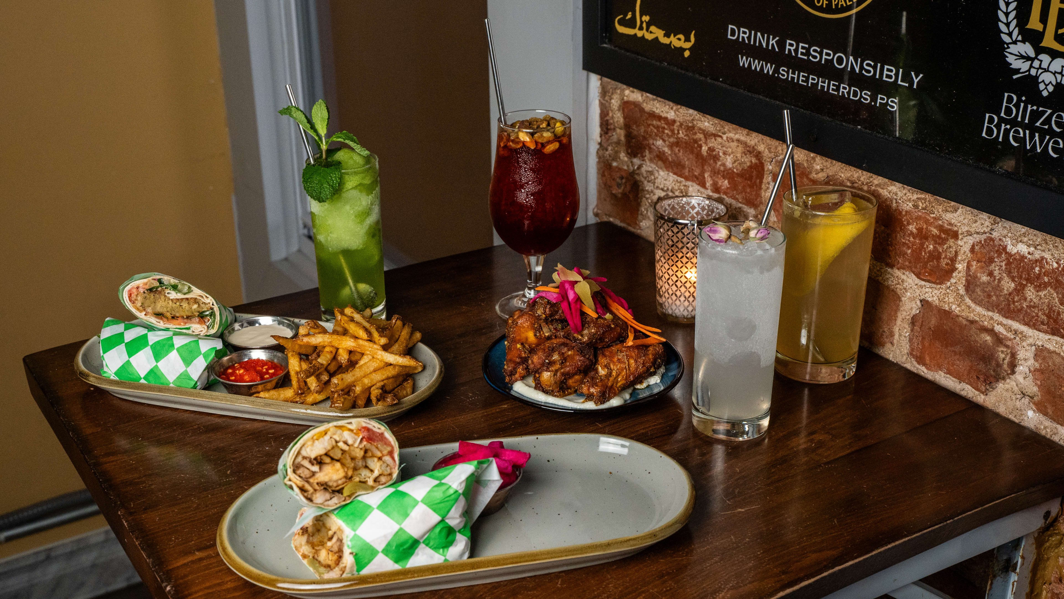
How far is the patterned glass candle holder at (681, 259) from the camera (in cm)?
125.2
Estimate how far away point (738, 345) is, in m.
0.945
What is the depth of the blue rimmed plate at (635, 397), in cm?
107.8
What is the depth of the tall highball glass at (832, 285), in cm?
107.4
